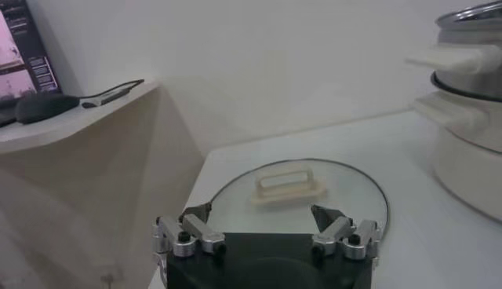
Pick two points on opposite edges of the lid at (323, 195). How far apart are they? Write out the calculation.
True size: about 28.0 cm
Edge pixels: (216, 195), (384, 195)
Size in pixels = 384 - 216 = 168 px
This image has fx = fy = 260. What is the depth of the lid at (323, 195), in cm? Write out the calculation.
Distance = focal length * true size / size in pixels = 260 * 28.0 / 168 = 43.3 cm
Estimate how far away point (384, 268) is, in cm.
28.2
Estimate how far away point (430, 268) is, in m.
0.27
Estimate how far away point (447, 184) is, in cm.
34.6
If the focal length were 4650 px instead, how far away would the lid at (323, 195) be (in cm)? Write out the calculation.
Distance = focal length * true size / size in pixels = 4650 * 28.0 / 168 = 775.0 cm
